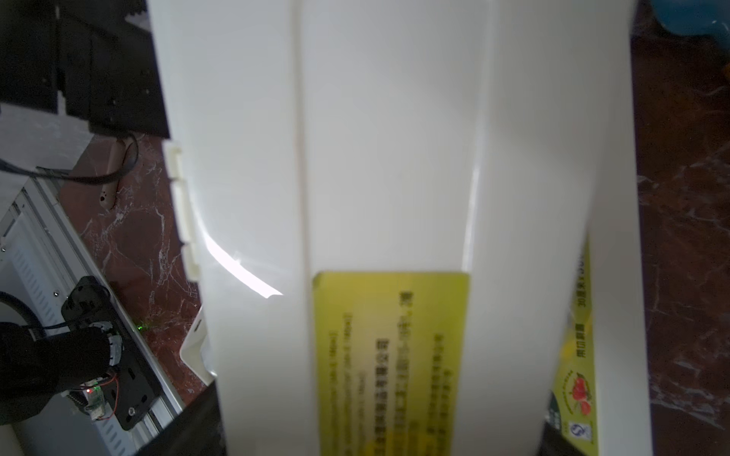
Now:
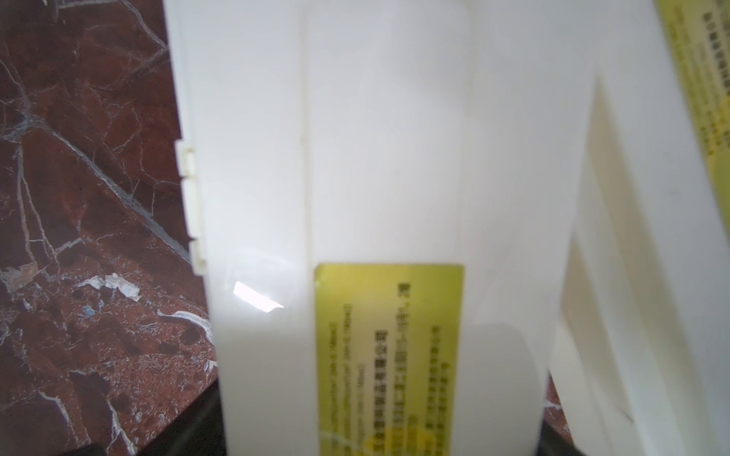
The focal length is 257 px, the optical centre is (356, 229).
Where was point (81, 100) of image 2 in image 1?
hidden
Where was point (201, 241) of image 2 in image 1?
moved
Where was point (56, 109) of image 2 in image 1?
hidden
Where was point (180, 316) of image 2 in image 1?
hidden
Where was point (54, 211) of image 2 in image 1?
hidden
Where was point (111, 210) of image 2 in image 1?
hidden
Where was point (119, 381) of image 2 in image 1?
hidden
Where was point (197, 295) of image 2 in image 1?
hidden
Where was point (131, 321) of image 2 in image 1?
hidden
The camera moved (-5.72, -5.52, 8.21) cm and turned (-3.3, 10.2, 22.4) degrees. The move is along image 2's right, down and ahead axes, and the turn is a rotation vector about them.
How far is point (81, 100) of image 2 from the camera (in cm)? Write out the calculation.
In image 1: hidden, so can't triangulate
Depth ≈ 20.0 cm
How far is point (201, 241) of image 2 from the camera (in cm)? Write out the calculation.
In image 1: it moved, so can't triangulate
Depth ≈ 5.2 cm
